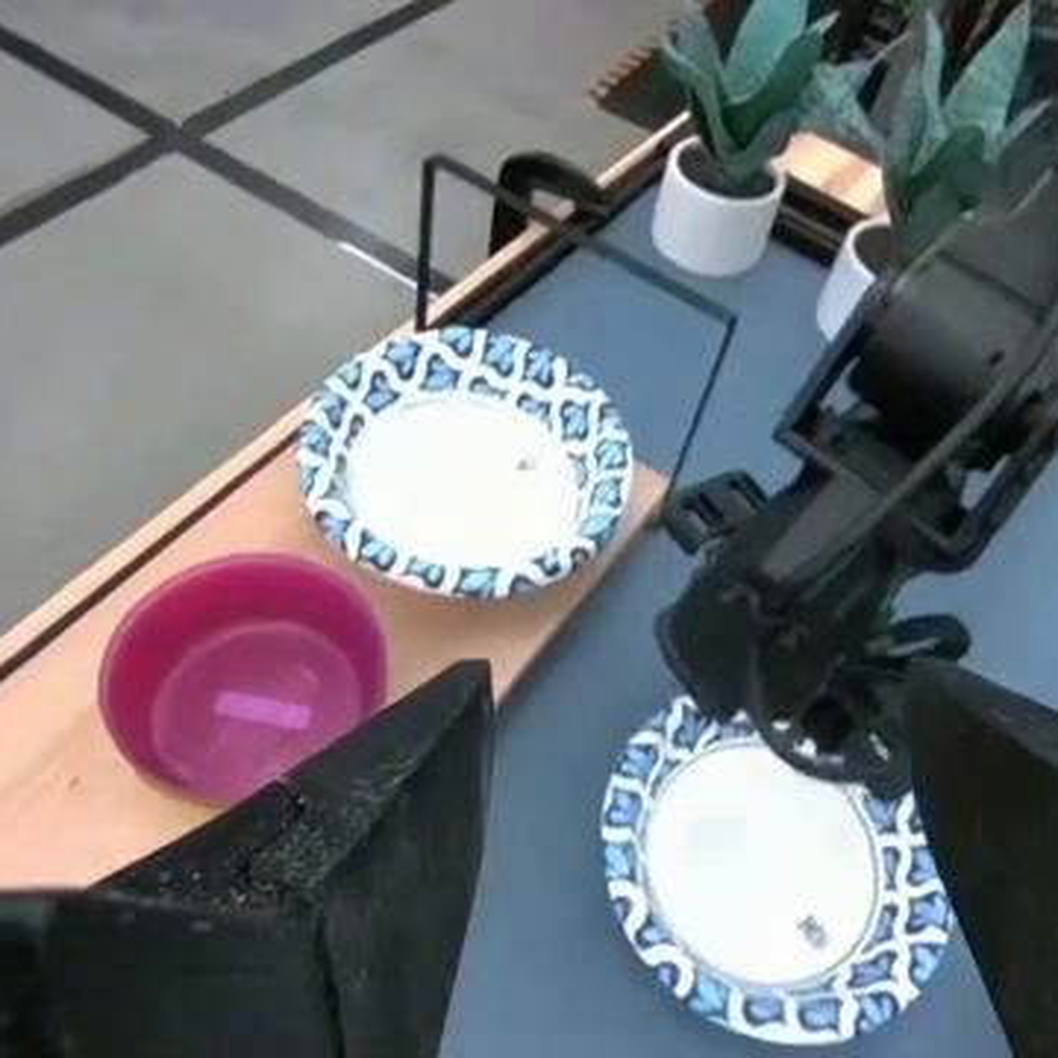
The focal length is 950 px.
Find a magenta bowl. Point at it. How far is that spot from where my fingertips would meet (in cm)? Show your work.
Where the fingertips would meet: at (702, 705), depth ≈ 11.0 cm
Magenta bowl: at (242, 659), depth ≈ 44.8 cm
Forward = object depth - fingertip depth = 44.8 - 11.0 = 33.8 cm
Right of the fingertips ≈ -18.6 cm
Down from the fingertips ≈ 3.8 cm
Total distance = √(forward² + right² + down²) = √(33.8² + (-18.6)² + 3.8²) = 38.8 cm
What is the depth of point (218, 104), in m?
2.063
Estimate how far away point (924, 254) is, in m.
0.318
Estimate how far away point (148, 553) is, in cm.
52.8
